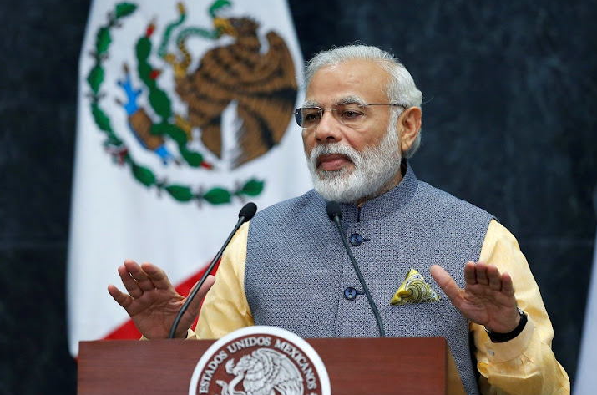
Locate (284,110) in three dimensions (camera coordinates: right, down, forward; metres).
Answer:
(-0.06, -0.36, 7.46)

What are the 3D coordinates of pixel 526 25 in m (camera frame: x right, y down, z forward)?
(0.92, -0.69, 7.25)

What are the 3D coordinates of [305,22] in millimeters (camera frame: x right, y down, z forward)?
(28, -730, 7520)

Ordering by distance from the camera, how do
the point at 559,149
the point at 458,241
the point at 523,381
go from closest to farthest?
1. the point at 523,381
2. the point at 458,241
3. the point at 559,149

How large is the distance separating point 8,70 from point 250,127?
1.07 meters

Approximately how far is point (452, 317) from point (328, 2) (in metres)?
2.83

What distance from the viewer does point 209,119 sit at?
7.53 meters

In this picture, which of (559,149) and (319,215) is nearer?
(319,215)

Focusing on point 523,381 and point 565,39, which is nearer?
point 523,381

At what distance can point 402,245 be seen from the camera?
17.3 ft

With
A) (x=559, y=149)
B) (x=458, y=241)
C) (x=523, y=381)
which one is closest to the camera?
(x=523, y=381)

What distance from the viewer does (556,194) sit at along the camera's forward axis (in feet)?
23.0

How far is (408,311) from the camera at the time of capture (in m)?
4.98

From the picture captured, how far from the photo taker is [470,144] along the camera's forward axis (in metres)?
7.22

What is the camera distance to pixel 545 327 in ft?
16.1

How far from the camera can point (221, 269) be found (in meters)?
5.53

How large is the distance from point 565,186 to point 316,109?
6.08ft

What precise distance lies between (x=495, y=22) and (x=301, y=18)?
32.4 inches

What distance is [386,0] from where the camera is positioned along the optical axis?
744 centimetres

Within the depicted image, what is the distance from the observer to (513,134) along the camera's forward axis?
281 inches

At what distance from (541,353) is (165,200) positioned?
3.28m

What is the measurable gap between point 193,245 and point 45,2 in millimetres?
1252
